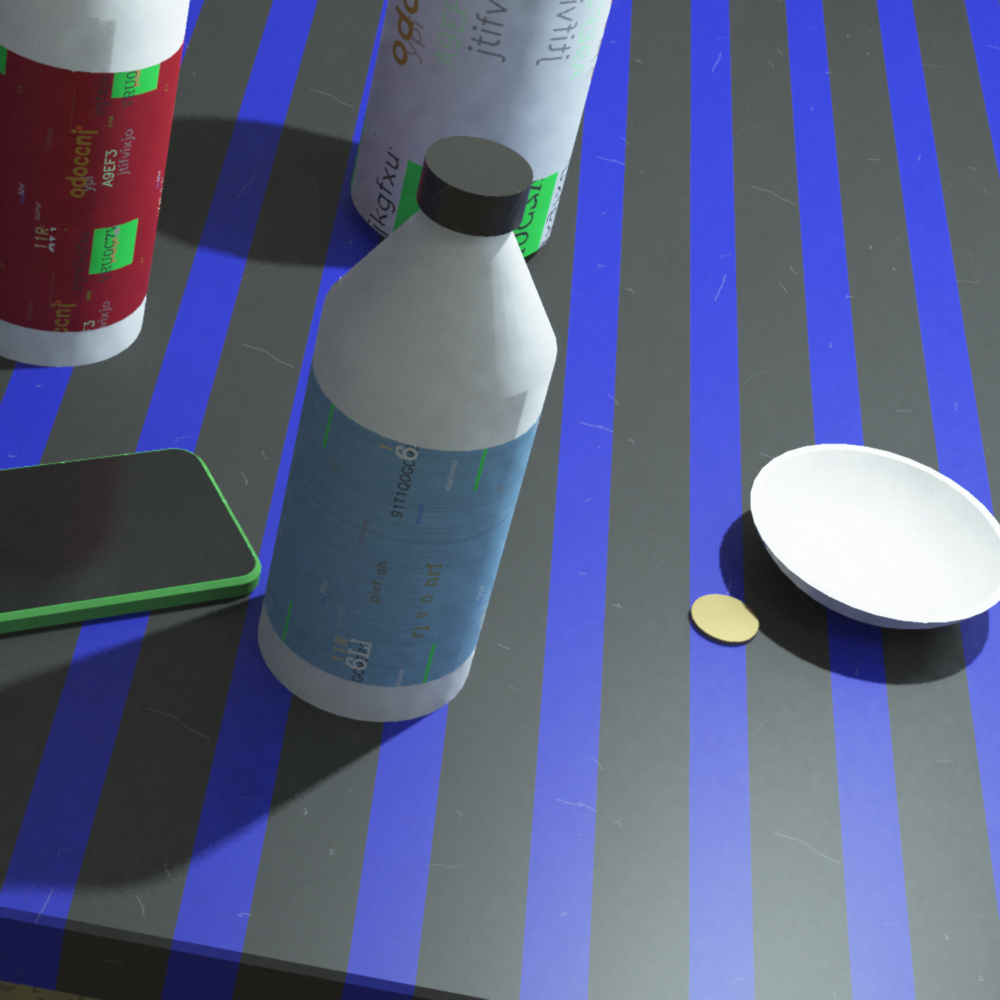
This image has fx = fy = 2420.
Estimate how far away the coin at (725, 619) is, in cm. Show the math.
Real span ≈ 2.3 cm
Opposite edges: (691, 608), (757, 630)
Span in the image = √((757 − 691)² + (630 − 608)²) = 70 px
Depth = focal length × real span / span in the image = 2420 × 2.3 / 70 = 79.5 cm
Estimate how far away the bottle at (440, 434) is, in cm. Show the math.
Real span ≈ 6.7 cm
Opposite edges: (304, 398), (528, 458)
Span in the image = √((528 − 304)² + (458 − 398)²) = 232 px
Depth = focal length × real span / span in the image = 2420 × 6.7 / 232 = 69.9 cm
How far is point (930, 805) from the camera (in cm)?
76.2
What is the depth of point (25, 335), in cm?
83.2
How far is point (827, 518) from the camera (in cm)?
86.1
